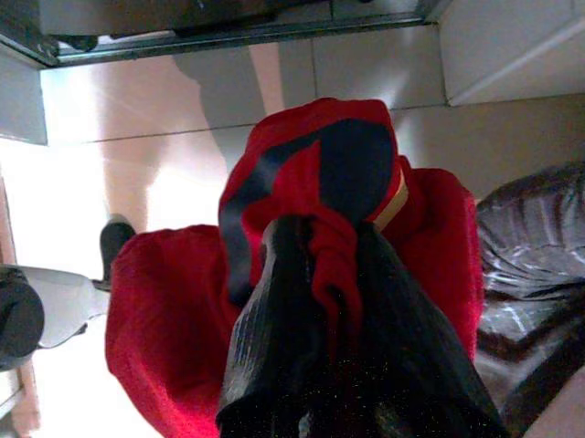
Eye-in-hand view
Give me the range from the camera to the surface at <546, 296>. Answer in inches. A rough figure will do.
9 in
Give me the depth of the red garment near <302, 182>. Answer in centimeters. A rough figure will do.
9 cm
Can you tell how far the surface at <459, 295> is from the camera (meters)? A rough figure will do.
0.10 m
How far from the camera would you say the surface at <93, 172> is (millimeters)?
648 mm
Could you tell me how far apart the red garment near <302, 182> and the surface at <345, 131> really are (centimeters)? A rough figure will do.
2 cm
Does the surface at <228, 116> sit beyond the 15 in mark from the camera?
yes
